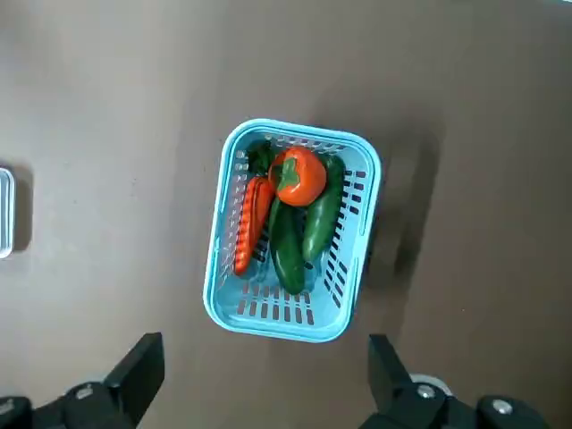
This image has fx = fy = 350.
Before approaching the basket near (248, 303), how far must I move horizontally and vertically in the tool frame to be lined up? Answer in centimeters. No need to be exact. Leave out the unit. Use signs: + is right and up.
(-5, -12)
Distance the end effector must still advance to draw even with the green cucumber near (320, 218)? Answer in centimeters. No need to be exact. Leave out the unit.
40
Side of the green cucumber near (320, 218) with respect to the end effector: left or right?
right
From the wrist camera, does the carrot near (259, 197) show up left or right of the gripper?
left
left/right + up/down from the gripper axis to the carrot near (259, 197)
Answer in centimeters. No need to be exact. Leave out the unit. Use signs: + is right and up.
(-4, 4)
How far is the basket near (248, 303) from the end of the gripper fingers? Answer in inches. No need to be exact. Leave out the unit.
15
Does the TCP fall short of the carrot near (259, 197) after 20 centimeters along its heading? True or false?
True
